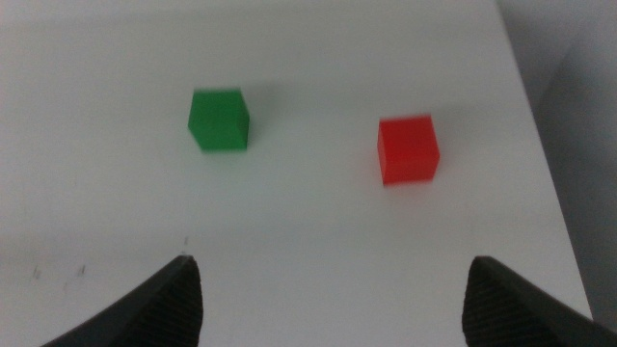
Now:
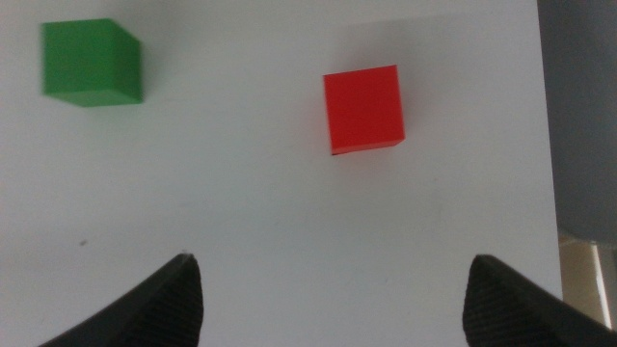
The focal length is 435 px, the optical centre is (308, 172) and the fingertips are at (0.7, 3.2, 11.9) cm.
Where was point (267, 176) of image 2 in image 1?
[332, 199]
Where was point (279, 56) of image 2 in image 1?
[346, 123]
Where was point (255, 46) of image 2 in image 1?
[330, 117]
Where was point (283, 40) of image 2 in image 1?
[350, 113]
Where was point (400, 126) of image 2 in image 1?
[435, 157]
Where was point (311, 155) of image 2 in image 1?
[367, 185]
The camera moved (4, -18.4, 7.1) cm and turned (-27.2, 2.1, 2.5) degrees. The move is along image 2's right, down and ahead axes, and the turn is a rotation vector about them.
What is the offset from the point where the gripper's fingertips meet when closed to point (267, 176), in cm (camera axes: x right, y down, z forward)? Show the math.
Match in image 1: (332, 199)
Lens distortion: small
With the camera's turn undone = (332, 199) rotated by (27.2, -2.1, -2.5) degrees = (314, -19)
Shift in y = -19 - 176 = -195 px
Pixels from centre = -19 - 172 = -191 px
Depth = (focal length * move down - pixels from centre * move ahead) / shift = (435 * (-18.4) - (-191) * 7.1) / (-195) = (-8004 - (-1356.1)) / (-195) = -6647.9 / (-195) = 34.1 cm
Right of the camera = (x - centre x) * depth / focal length = (267 - 308) * 34.1 / 435 = -3.2 cm
Down from the camera = (y - centre y) * depth / focal length = (176 - 172) * 34.1 / 435 = 0.3 cm
From the fingertips = (right, down, depth) - fingertips = (-3.2, 0.3, 34.1) - (0.7, 3.2, 11.9) = (-3.9, -2.9, 22.2) cm
If I closed now, would that point be between the fingertips? no
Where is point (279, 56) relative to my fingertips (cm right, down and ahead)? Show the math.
Match in image 1: (346, 123)
Lens distortion: small
With the camera's turn undone = (346, 123) rotated by (27.2, -2.1, -2.5) degrees = (328, -118)
Shift in y = -118 - 56 = -174 px
Pixels from centre = -118 - 172 = -290 px
Depth = (focal length * move down - pixels from centre * move ahead) / shift = (435 * (-18.4) - (-290) * 7.1) / (-174) = (-8004 - (-2059)) / (-174) = -5945 / (-174) = 34.2 cm
Right of the camera = (x - centre x) * depth / focal length = (279 - 308) * 34.2 / 435 = -2.3 cm
Down from the camera = (y - centre y) * depth / focal length = (56 - 172) * 34.2 / 435 = -9.1 cm
From the fingertips = (right, down, depth) - fingertips = (-2.3, -9.1, 34.2) - (0.7, 3.2, 11.9) = (-3.0, -12.3, 22.3) cm
If I closed now, would that point be between the fingertips? no
